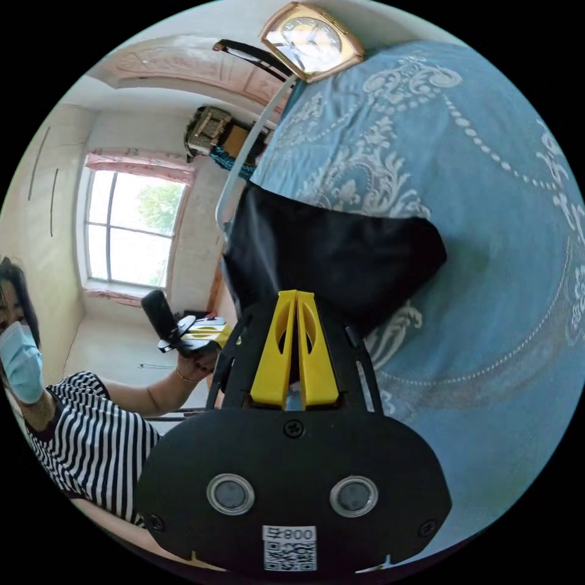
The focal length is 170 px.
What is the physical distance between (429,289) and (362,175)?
201 millimetres

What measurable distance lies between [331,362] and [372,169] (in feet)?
0.91

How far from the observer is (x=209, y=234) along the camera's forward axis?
9.327 feet

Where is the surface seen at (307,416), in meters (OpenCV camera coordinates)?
(0.004, 0.039, 0.047)

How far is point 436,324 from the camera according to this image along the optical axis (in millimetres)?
129

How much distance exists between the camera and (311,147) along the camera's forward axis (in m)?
0.34

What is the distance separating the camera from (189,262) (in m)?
3.00

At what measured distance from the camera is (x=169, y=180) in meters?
1.88

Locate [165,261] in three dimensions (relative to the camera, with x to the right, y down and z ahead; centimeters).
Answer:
(-263.8, -73.4, 287.1)

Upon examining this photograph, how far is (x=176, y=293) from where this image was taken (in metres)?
3.27

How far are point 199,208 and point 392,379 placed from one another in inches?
130.74

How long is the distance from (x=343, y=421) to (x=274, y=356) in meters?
0.04

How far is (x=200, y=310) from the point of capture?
377.7 cm

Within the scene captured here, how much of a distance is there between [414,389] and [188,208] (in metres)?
3.38

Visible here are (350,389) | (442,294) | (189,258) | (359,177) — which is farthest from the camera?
(189,258)

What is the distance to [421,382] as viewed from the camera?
0.13 meters

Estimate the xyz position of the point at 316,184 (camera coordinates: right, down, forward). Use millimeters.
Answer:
(45, -229, 303)

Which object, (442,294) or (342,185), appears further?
(342,185)

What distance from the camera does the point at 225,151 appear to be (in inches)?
61.19

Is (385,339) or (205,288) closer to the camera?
(385,339)

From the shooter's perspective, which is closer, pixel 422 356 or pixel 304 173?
pixel 422 356

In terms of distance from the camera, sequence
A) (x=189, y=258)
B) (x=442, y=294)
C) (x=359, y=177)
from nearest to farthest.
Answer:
1. (x=442, y=294)
2. (x=359, y=177)
3. (x=189, y=258)

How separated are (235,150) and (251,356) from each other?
2.51 meters
